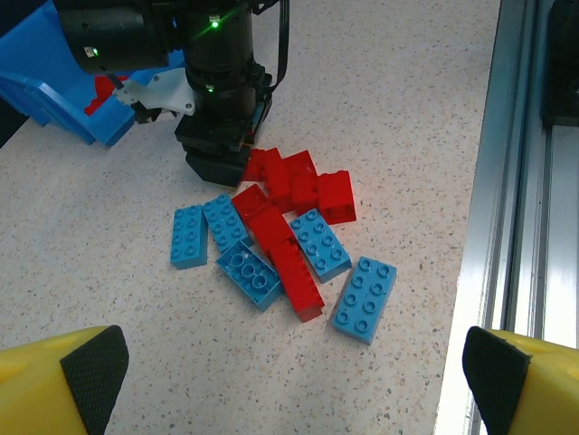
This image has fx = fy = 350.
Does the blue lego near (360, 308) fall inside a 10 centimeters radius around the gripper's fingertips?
No
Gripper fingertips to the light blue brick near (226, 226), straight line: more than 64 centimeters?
No
